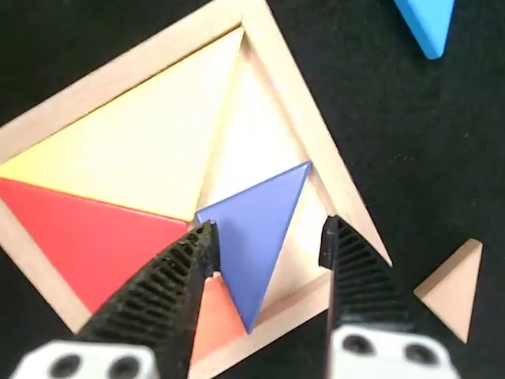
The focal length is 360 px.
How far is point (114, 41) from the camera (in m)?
0.129
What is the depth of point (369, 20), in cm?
14.1
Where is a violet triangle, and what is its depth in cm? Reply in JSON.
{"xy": [256, 238], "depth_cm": 14.4}
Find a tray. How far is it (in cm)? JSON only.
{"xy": [316, 142], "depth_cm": 14.6}
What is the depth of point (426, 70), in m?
0.149
